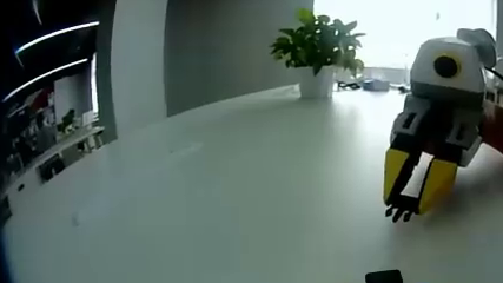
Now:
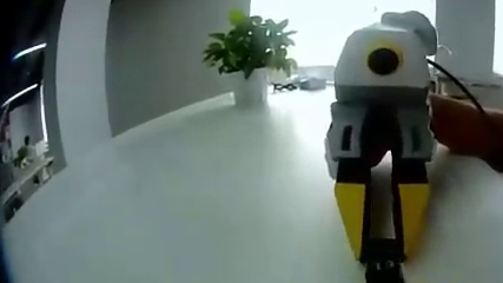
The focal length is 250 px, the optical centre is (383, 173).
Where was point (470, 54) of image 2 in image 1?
out of view
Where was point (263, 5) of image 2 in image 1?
[324, 5]
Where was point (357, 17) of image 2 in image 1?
[419, 22]
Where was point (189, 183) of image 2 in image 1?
[264, 164]
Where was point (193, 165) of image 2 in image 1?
[266, 149]
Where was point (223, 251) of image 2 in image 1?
[304, 225]
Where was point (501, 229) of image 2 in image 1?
out of view
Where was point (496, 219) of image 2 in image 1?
out of view
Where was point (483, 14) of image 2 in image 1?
out of view
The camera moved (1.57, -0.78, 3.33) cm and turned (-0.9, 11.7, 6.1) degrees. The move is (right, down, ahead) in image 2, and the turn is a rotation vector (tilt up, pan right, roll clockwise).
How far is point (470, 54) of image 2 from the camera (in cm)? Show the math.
In image 1: out of view, so can't triangulate
Depth by eye: about 207.1 cm
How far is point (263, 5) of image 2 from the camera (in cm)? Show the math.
In image 1: (324, 5)
Lens distortion: too large to triangulate
Depth by eye: about 177.7 cm
